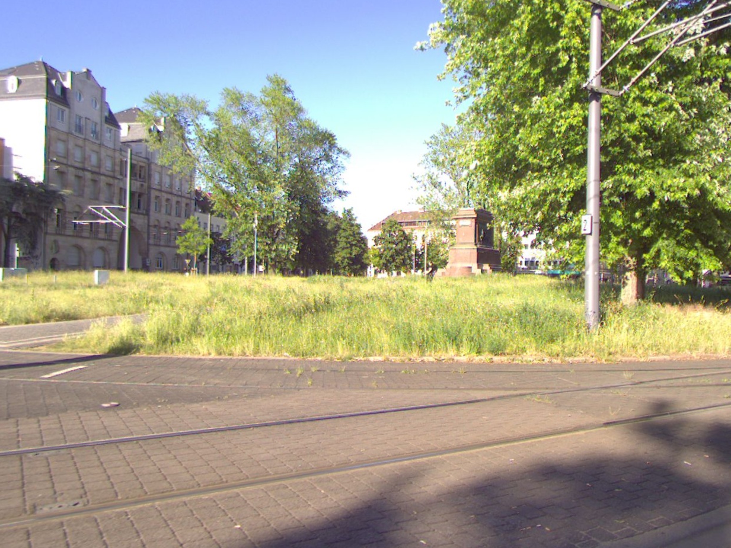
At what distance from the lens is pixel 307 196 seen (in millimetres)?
65602

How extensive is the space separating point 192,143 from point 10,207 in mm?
21669

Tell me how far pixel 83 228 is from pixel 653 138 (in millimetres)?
70954

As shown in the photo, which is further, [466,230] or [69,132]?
[69,132]

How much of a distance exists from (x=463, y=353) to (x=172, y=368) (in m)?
4.81

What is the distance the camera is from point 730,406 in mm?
6722

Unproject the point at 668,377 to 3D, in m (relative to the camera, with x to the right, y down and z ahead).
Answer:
(4.36, 1.44, 8.51)

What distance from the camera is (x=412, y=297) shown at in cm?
1571

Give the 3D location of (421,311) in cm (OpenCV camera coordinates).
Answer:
(120, 77, 1256)

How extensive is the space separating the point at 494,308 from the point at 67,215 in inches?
2686

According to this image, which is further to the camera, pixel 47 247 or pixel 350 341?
pixel 47 247

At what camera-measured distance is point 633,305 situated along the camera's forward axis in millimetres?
13492

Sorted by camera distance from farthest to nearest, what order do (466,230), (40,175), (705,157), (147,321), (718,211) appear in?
(40,175) → (466,230) → (718,211) → (705,157) → (147,321)

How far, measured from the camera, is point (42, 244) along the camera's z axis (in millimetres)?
64956

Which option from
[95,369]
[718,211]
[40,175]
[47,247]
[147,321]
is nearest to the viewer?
[95,369]

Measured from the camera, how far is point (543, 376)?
8267mm

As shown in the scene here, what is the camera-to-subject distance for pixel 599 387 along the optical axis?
24.9 ft

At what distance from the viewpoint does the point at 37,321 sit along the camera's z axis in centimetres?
1235

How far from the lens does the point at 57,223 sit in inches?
2647

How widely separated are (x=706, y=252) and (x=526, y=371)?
28.8ft

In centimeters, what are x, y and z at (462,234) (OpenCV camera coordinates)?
(814, -321, 4952)

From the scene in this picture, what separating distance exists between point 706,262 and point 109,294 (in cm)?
1612

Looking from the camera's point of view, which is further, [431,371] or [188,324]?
[188,324]
